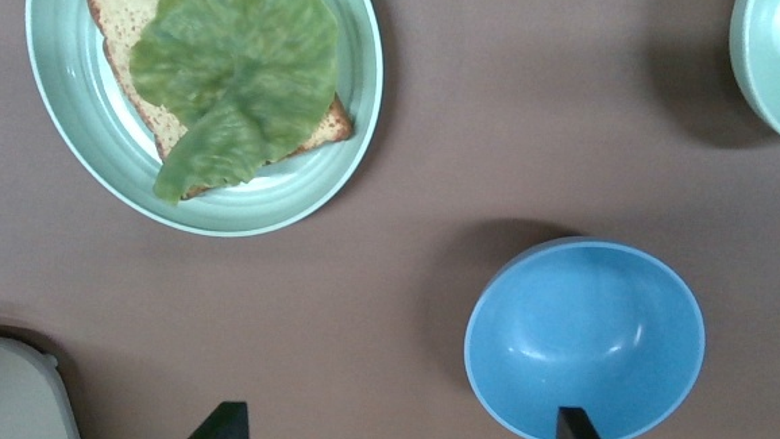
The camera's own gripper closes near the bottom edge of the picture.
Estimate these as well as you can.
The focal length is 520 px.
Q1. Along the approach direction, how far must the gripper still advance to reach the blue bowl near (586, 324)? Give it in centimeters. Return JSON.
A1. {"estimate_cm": 17.7}

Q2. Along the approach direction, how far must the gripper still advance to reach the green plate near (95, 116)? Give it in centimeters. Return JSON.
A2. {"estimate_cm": 15.6}

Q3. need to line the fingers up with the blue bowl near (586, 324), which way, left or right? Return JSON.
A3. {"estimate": "right"}

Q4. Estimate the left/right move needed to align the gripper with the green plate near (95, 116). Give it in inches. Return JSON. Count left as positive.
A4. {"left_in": 7.6}

